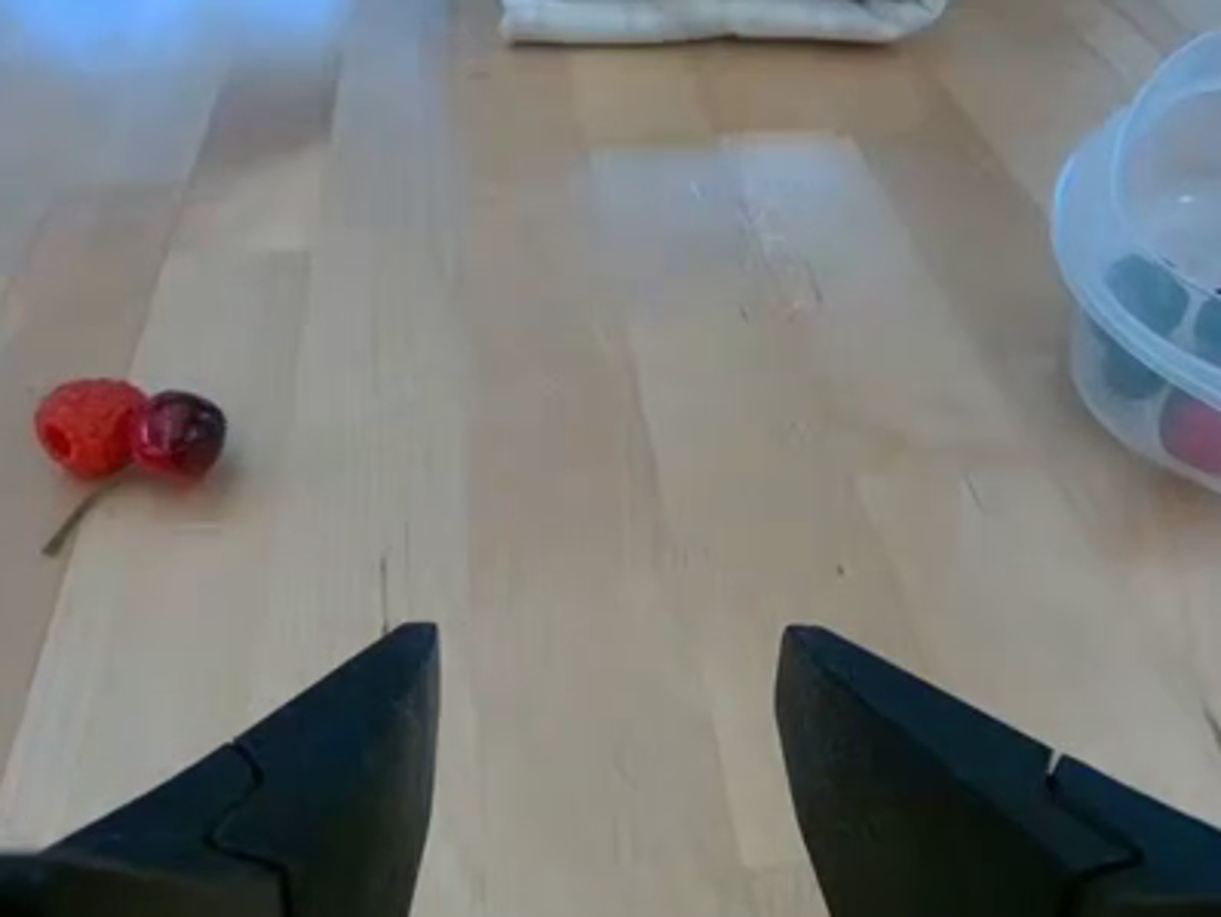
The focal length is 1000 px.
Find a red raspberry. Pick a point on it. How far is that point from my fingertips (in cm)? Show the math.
Where the fingertips would meet: pixel (616, 669), depth ≈ 11.0 cm
Red raspberry: pixel (90, 409), depth ≈ 23.8 cm
Ahead = object depth - fingertip depth = 23.8 - 11.0 = 12.8 cm
Right of the fingertips ≈ -11.5 cm
Down from the fingertips ≈ -4.0 cm
Straight-line distance = √(ahead² + right² + down²) = √(12.8² + (-11.5)² + (-4.0)²) = 17.7 cm
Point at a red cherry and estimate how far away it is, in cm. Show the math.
Location: (179, 424)
Edge pixels: (135, 423), (221, 444)
Size in pixels = √((221 - 135)² + (444 - 423)²) = 89 px
Physical size ≈ 2.1 cm
Depth = focal length · physical size / size in pixels = 1000 · 2.1 / 89 = 23.6 cm
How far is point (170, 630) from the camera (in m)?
0.215
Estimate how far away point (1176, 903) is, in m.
0.051
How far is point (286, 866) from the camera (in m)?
0.060
